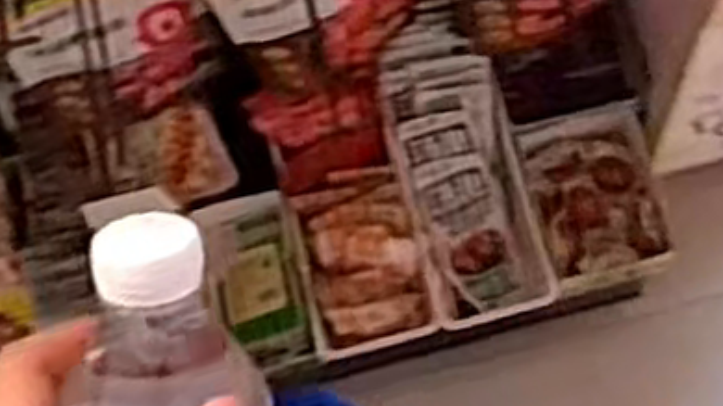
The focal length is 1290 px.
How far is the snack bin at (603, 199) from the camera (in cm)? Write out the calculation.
Edge pixels: (569, 115), (615, 284)
Real size ~ 18.7 cm
Apparent size = sqrt((615 - 569)**2 + (284 - 115)**2) = 175 px
Depth = focal length * real size / apparent size = 1290 * 18.7 / 175 = 137.8 cm
